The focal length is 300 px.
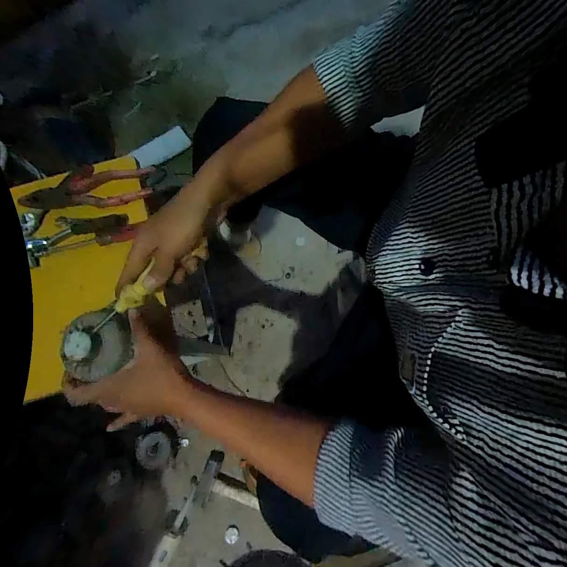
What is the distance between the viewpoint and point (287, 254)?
0.867m

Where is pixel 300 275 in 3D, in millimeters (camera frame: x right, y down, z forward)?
(49, -23, 857)

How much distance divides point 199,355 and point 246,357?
0.123 m

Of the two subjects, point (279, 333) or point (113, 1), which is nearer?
point (279, 333)

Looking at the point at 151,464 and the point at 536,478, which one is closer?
the point at 536,478

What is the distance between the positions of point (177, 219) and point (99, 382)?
0.205 meters

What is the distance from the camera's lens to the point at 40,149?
0.777 meters

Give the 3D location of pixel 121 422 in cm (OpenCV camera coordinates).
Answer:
(-20.3, 17.4, 37.5)

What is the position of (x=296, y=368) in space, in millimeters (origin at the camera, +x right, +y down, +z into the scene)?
(35, 227, 793)

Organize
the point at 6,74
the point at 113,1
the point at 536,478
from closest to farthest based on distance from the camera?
the point at 536,478 < the point at 113,1 < the point at 6,74

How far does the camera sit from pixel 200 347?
0.789 m

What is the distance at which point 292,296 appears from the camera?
2.782 feet

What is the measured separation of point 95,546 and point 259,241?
81.8cm

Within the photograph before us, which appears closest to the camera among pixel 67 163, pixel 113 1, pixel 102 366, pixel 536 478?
pixel 536 478

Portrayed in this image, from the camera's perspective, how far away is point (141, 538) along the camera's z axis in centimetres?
66.6

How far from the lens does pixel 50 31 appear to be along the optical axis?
990 mm

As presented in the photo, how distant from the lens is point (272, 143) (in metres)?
0.304

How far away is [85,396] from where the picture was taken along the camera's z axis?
33.5 cm

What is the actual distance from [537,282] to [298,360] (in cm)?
69.9

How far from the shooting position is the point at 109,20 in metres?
1.009

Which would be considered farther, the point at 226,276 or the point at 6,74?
the point at 6,74

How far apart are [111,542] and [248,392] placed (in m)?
0.434

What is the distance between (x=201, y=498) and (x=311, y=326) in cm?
47.4
